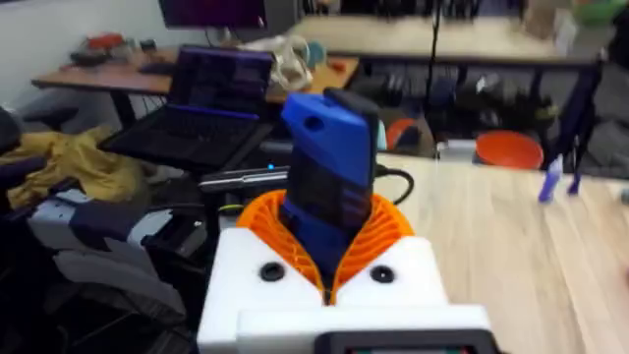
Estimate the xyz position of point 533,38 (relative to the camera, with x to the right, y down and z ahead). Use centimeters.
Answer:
(131.2, -81.5, 219.9)

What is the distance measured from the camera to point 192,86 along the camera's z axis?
1008 mm

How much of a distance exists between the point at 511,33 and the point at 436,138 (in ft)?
2.633

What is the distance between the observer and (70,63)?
1733 mm

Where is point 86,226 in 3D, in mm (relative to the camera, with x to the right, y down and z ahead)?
(-258, 61, 400)

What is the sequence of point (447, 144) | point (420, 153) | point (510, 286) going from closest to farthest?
point (510, 286)
point (420, 153)
point (447, 144)

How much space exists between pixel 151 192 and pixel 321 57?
121.5 cm

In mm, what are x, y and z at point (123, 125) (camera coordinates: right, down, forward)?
(-1196, -284, 2199)

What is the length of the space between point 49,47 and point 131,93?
0.491 m

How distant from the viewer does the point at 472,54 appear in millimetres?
2014

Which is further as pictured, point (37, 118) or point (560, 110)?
point (560, 110)

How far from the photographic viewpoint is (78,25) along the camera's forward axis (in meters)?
1.711

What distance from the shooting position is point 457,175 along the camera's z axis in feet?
2.565

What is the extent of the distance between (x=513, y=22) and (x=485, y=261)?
2.551 meters

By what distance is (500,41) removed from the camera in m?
2.193

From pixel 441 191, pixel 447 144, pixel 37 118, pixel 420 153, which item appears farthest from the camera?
pixel 37 118

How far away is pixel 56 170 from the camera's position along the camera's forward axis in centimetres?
140.8

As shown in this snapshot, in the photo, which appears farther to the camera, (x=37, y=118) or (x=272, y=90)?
(x=37, y=118)

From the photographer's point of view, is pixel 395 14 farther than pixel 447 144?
Yes

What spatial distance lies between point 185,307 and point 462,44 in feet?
7.278

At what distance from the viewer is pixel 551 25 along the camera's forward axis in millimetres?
2123

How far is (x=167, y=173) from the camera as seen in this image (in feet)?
6.604

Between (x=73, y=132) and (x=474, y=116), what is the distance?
2.595 metres
